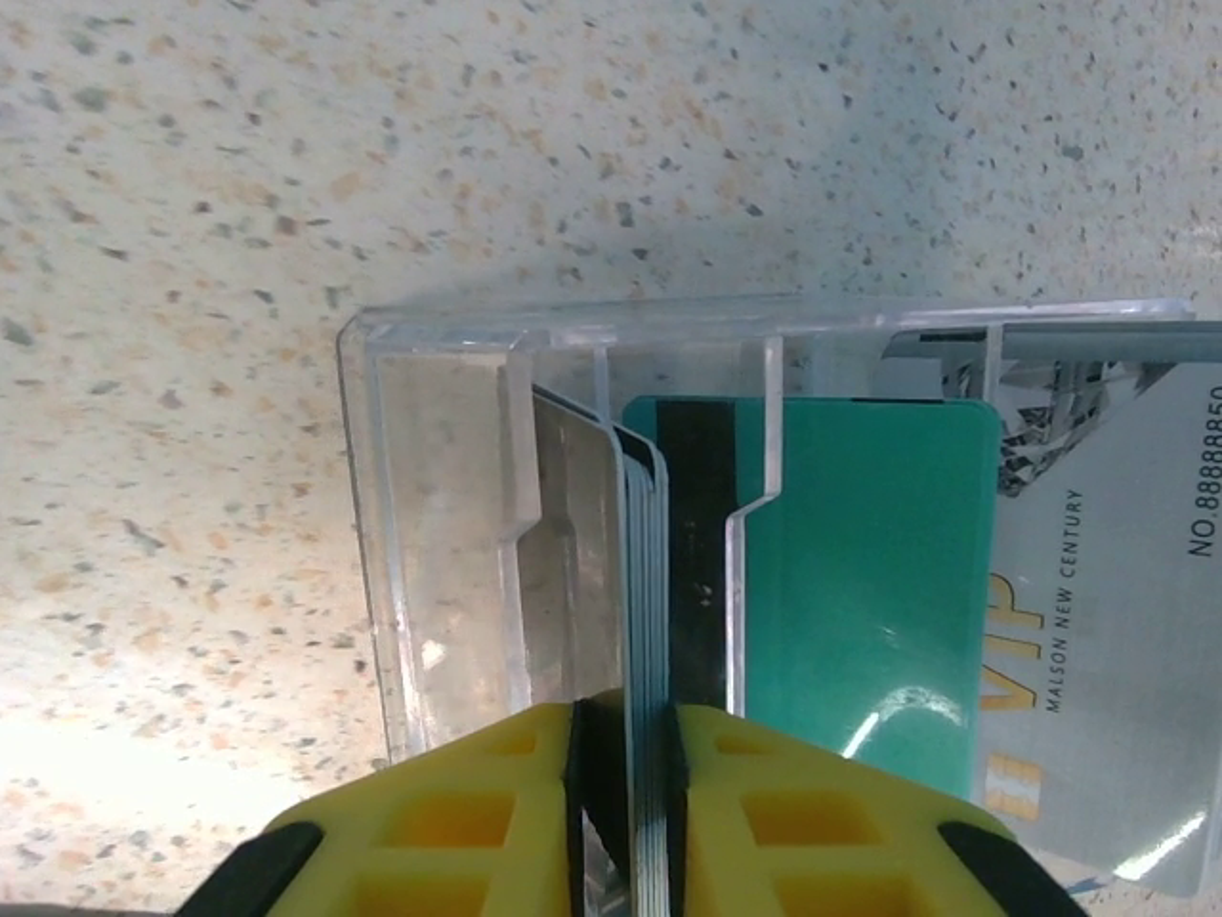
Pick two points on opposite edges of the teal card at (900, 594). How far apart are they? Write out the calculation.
Physical size ~ 3.5 cm
Edge pixels: (746, 582), (986, 601)
Apparent size = sqrt((986 - 746)**2 + (601 - 582)**2) = 241 px
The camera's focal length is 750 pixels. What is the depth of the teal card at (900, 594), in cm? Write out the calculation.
Distance = focal length * physical size / apparent size = 750 * 3.5 / 241 = 10.9 cm
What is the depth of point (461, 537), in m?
0.136
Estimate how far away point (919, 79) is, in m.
0.159
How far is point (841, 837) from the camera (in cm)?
6.9
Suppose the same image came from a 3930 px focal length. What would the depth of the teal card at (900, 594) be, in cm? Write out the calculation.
Distance = focal length * physical size / apparent size = 3930 * 3.5 / 241 = 57.1 cm
